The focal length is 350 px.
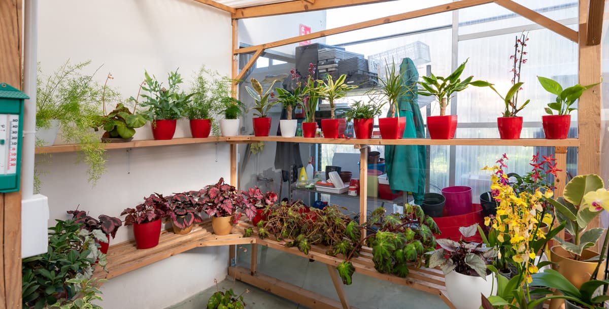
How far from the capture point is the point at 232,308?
257cm

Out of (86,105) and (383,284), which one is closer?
(86,105)

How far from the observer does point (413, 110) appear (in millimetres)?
2385

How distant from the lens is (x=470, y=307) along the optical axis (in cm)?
163

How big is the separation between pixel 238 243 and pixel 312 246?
612 millimetres

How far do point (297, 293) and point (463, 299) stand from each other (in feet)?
5.27

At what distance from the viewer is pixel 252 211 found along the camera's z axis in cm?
282

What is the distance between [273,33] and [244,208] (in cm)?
162

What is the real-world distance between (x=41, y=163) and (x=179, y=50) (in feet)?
4.29

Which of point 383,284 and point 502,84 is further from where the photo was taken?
point 383,284

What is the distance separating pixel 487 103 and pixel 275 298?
2.27 m

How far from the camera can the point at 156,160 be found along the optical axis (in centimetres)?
282

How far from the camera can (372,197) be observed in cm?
259

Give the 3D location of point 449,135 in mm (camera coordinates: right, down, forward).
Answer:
(856, -111, 2068)

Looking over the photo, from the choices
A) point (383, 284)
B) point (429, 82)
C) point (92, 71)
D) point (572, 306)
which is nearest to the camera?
point (572, 306)

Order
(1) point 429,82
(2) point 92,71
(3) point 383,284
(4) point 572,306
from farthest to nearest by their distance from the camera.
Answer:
1. (3) point 383,284
2. (2) point 92,71
3. (1) point 429,82
4. (4) point 572,306

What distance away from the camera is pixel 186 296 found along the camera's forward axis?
308cm

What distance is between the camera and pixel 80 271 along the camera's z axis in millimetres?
1760

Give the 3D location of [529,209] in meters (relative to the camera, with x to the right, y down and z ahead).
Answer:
(0.77, 0.19, 1.19)

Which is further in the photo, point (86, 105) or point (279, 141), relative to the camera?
point (279, 141)

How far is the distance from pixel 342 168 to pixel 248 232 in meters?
0.90

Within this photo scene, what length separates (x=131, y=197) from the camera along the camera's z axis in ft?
8.82

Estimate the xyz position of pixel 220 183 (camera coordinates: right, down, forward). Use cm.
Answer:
(-72, 25, 300)
